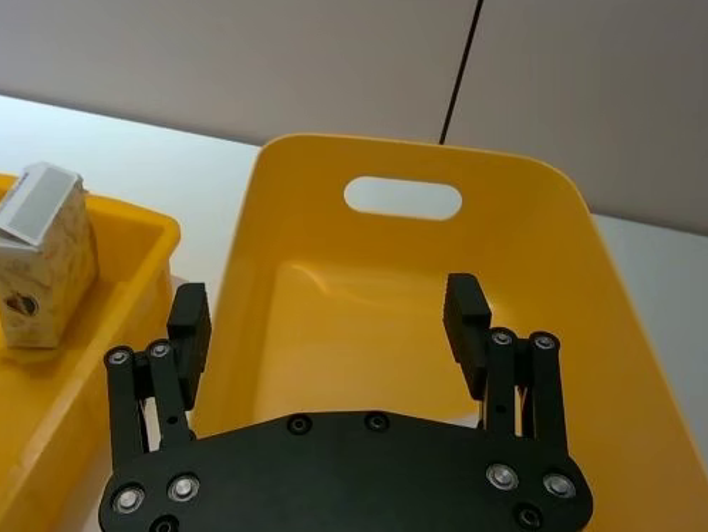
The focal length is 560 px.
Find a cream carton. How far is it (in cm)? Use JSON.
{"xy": [36, 238], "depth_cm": 29.4}
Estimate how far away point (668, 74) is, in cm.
39.9
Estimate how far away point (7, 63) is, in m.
0.553
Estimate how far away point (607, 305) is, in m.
0.299
